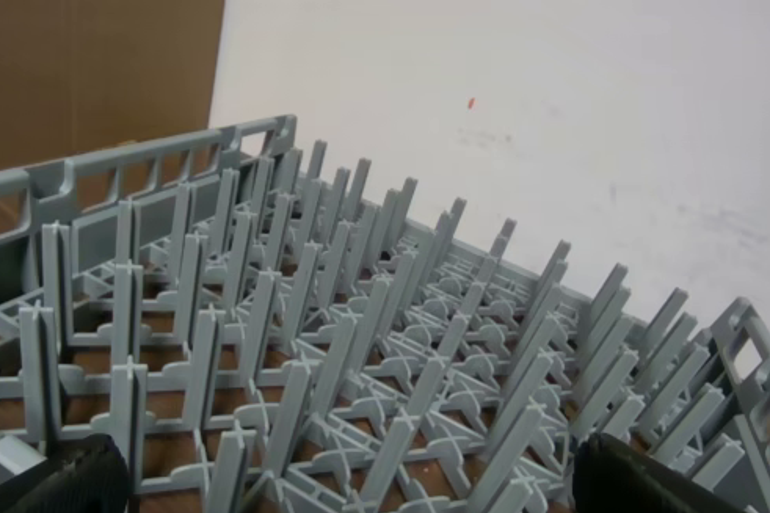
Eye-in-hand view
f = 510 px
1. My fingers vs the grey dish rack located at column 377, row 377: how far apart, left to right?
A) 2.4 cm left
B) 2.4 cm right
B
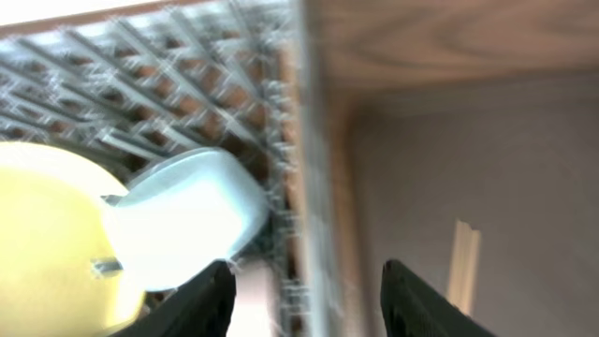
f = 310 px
2. My fingers vs the yellow plate located at column 59, row 302: how far apart, left to right?
A) 18.8 cm left
B) 18.8 cm right
A
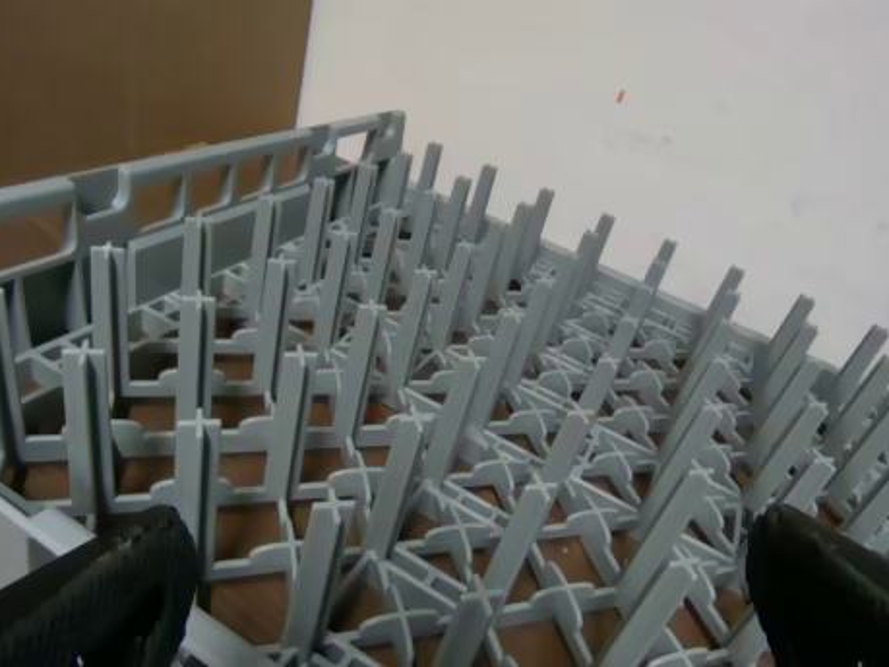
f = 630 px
3. My fingers vs the grey dish rack located at column 483, row 427: how far apart, left to right?
1.1 cm right
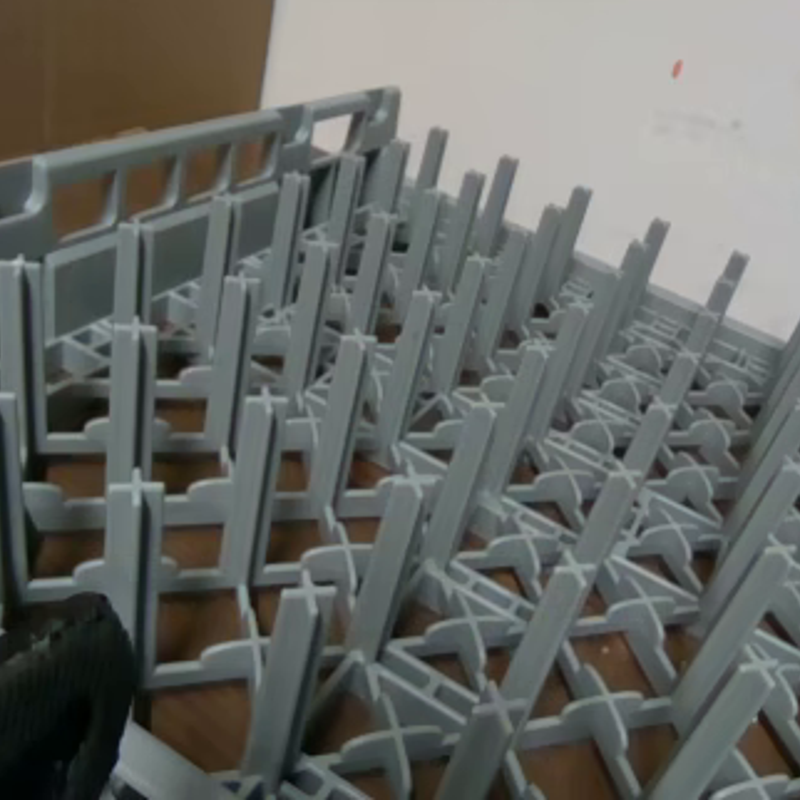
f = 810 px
4. My fingers vs the grey dish rack located at column 560, row 522: how far apart, left to right?
A) 3.8 cm right
B) 3.8 cm left
A
